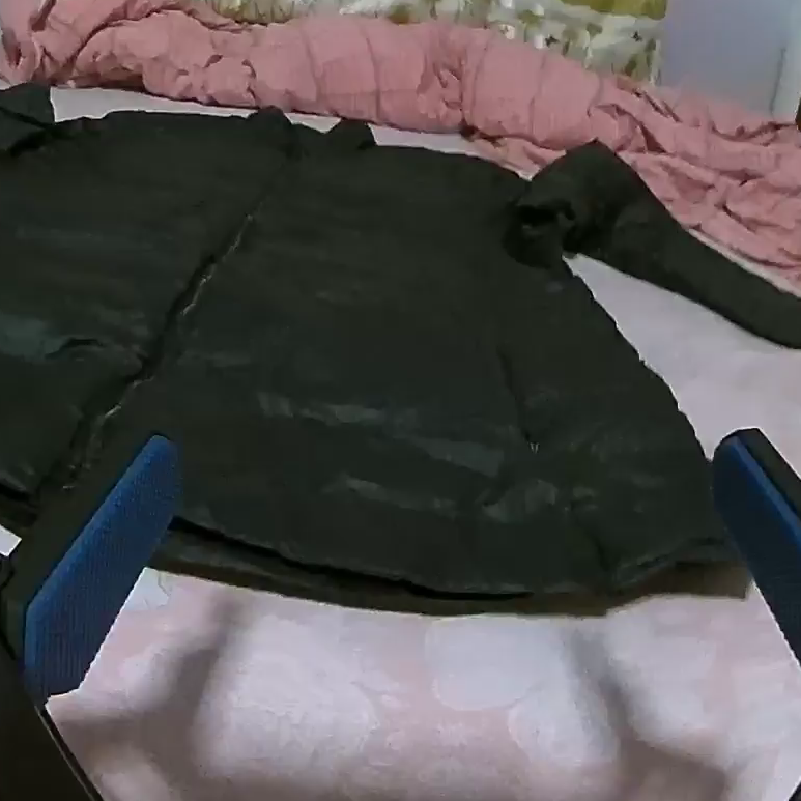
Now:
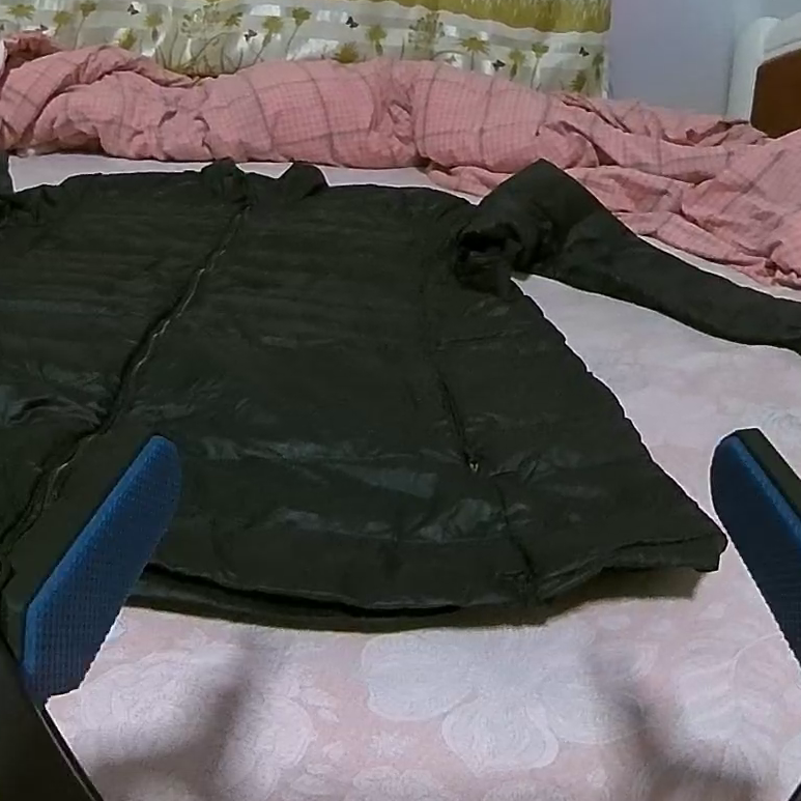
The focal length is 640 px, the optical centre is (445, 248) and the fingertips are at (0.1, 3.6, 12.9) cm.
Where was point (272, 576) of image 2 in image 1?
[337, 550]
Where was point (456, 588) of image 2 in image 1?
[529, 573]
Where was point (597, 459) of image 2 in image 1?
[656, 448]
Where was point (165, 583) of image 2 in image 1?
[220, 551]
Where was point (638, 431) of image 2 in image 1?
[691, 424]
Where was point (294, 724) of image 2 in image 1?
[354, 711]
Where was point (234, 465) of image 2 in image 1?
[291, 425]
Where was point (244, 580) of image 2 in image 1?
[308, 553]
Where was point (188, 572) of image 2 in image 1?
[248, 540]
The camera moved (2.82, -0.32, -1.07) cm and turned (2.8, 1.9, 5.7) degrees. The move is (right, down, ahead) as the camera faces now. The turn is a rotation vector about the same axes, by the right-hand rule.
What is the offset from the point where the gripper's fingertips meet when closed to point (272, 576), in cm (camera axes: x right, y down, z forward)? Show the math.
Match in image 1: (337, 550)
Lens distortion: too large to triangulate
Depth ≈ 19.2 cm
Right of the camera ≈ -5.9 cm
Down from the camera ≈ 11.2 cm
From the fingertips = (right, down, depth) - fingertips = (-5.9, 11.2, 19.2) - (0.1, 3.6, 12.9) = (-6.0, 7.6, 6.3) cm
Between the fingers? no
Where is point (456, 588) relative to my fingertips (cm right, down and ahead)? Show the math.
Match in image 1: (529, 573)
Lens distortion: too large to triangulate
Depth ≈ 19.8 cm
Right of the camera ≈ 0.4 cm
Down from the camera ≈ 11.7 cm
From the fingertips = (right, down, depth) - fingertips = (0.4, 11.7, 19.8) - (0.1, 3.6, 12.9) = (0.3, 8.1, 6.9) cm
Between the fingers? no
